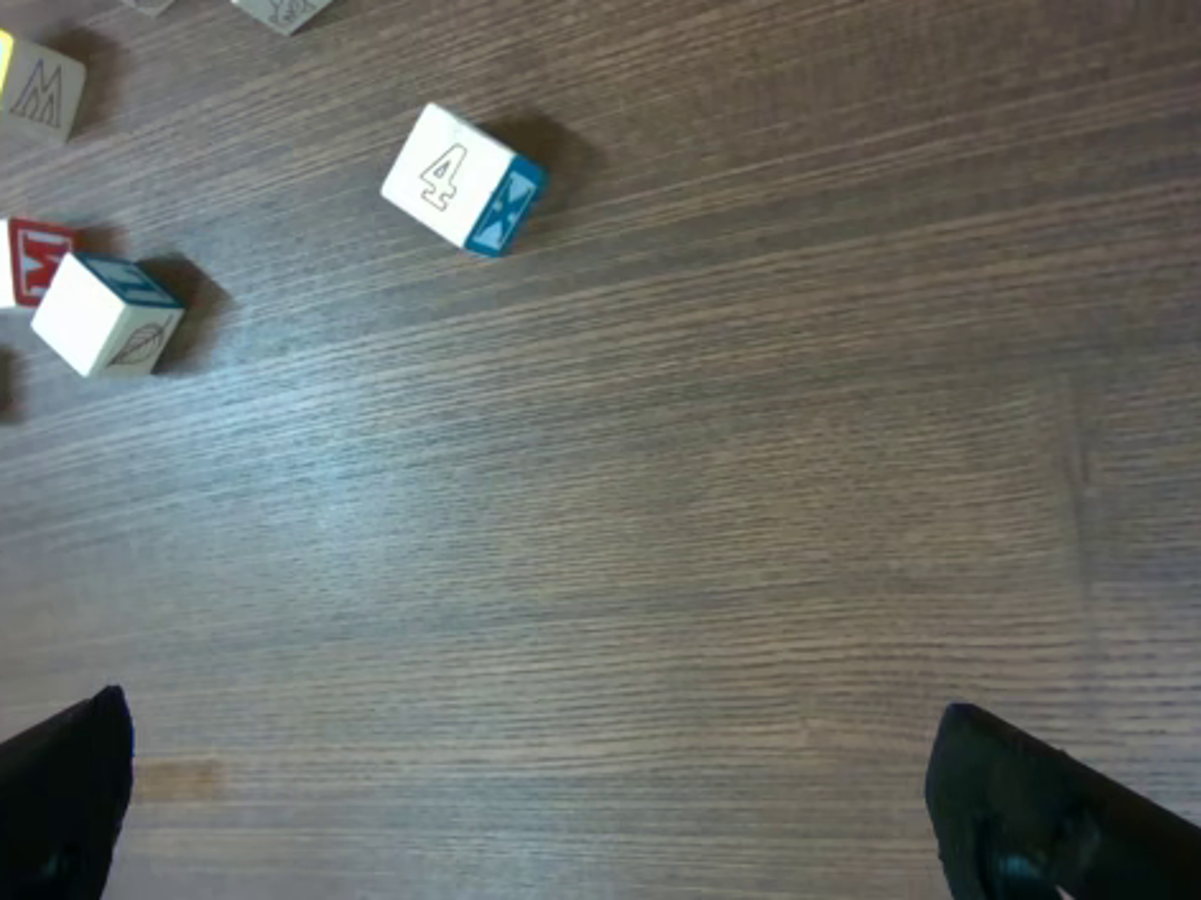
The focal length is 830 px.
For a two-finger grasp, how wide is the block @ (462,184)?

~0.040 metres

